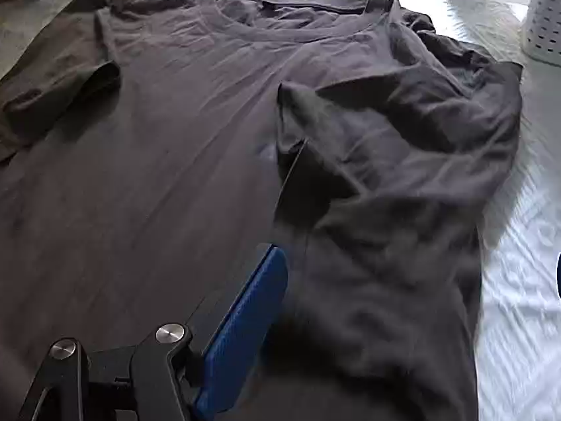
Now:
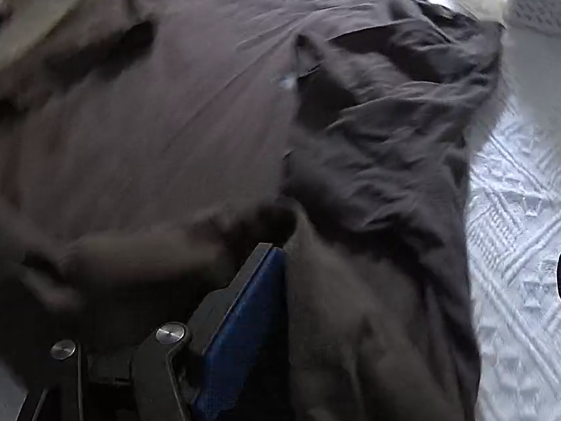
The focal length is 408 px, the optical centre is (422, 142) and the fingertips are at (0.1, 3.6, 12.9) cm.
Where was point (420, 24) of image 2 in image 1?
[426, 73]
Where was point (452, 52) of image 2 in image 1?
[464, 113]
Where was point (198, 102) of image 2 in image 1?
[169, 176]
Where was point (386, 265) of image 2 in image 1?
[385, 410]
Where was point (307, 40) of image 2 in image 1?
[291, 96]
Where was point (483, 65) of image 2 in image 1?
[500, 131]
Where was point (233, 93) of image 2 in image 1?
[207, 164]
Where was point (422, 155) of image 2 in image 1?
[428, 274]
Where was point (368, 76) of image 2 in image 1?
[363, 147]
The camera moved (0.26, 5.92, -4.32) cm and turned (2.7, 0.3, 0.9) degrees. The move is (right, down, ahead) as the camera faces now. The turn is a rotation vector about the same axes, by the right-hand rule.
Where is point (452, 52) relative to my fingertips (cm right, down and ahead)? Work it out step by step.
Same point in image 1: (464, 113)
Lens distortion: small
Corrected for the turn = (464, 113) rotated by (-2.7, -0.3, -0.9) degrees = (461, 132)
Parallax in y = 132 - 52 = 80 px
Pixels from centre = 132 - 142 = -10 px
Depth = (focal length · move down - pixels from centre · move ahead) / parallax = (408 · 5.92 - (-10) · (-4.32)) / 80 = (2415.36 - 43.2) / 80 = 2372.16 / 80 = 29.7 cm
Right of the camera ≈ 2.3 cm
Down from the camera ≈ -6.7 cm
From the fingertips = (right, down, depth) - fingertips = (2.3, -6.7, 29.7) - (0.1, 3.6, 12.9) = (2.2, -10.3, 16.8) cm
If I closed now, would that point be between the fingertips? no
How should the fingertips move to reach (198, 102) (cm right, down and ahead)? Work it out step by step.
Same point in image 1: (169, 176)
Lens distortion: too large to triangulate
Estimated depth ≈ 23.9 cm
Right of the camera ≈ -14.7 cm
Down from the camera ≈ -2.7 cm
From the fingertips = (right, down, depth) - fingertips = (-14.7, -2.7, 23.9) - (0.1, 3.6, 12.9) = (-14.8, -6.3, 11.0) cm
If I closed now, would that point be between the fingertips? no
